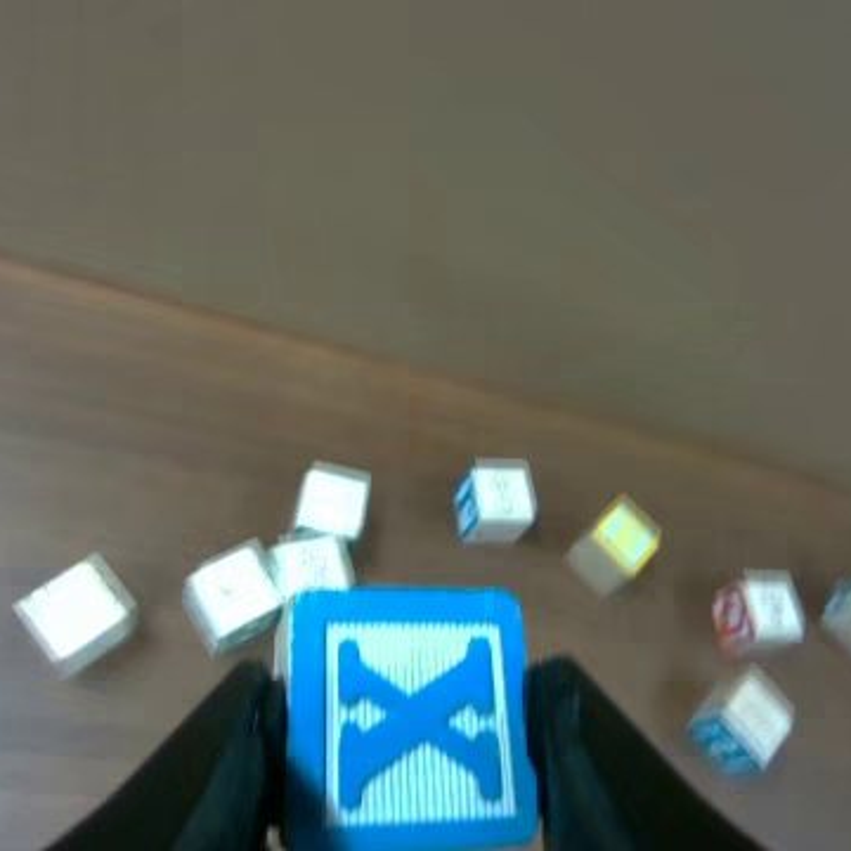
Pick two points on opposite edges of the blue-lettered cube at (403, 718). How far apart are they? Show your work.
Real size ≈ 2.8 cm
Endpoints: (288, 724), (522, 713)
Apparent size = √((522 - 288)² + (724 - 713)²) = 234 px
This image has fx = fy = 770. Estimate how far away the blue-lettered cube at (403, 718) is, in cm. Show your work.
Distance from the camera = focal length · real size / apparent size = 770 · 2.8 / 234 = 9.2 cm
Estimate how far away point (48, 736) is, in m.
0.306
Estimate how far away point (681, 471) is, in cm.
47.4
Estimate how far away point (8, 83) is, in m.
0.324
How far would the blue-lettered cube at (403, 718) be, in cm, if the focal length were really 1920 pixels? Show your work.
Distance from the camera = focal length · real size / apparent size = 1920 · 2.8 / 234 = 23.0 cm
